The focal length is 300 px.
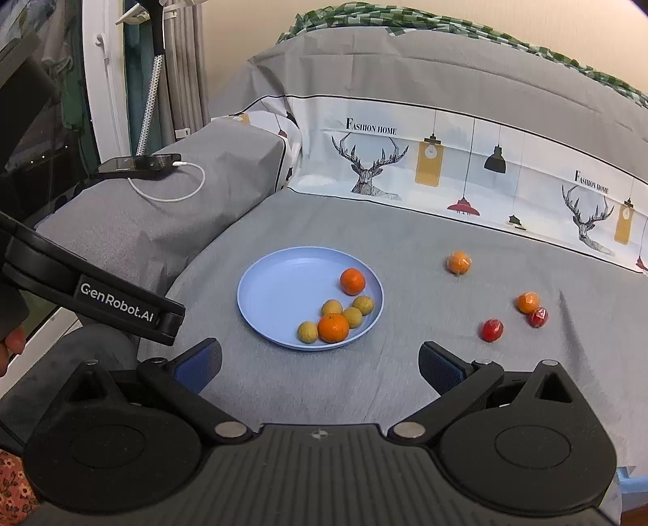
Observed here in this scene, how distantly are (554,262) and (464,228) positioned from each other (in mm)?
220

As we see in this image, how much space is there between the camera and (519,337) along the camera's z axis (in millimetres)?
366

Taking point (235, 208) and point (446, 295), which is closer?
point (446, 295)

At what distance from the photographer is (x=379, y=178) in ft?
2.39

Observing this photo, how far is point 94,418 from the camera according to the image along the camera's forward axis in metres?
0.05

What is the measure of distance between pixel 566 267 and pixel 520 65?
0.50 meters

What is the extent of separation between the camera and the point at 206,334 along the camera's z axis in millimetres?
367

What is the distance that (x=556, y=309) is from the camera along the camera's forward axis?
40.1cm

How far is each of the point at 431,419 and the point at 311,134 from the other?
769 mm

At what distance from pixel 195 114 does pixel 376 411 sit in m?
1.11

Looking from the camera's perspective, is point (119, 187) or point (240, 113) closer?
point (119, 187)

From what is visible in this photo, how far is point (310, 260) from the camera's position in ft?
1.57

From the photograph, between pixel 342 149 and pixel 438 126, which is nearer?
pixel 438 126

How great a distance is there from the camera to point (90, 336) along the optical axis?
28.4cm

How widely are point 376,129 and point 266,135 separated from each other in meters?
0.28

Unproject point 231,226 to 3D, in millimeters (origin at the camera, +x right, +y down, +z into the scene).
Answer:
(-164, -81, 530)

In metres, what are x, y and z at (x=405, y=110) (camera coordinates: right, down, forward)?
(0.202, -0.388, 0.639)

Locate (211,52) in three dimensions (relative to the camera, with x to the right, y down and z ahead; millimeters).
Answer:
(-417, -829, 871)

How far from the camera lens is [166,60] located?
64.6 centimetres

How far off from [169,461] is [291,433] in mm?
26

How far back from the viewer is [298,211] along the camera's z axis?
63.0 centimetres

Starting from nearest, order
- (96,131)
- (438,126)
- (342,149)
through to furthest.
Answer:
(438,126)
(342,149)
(96,131)

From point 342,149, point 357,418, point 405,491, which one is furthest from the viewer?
point 342,149
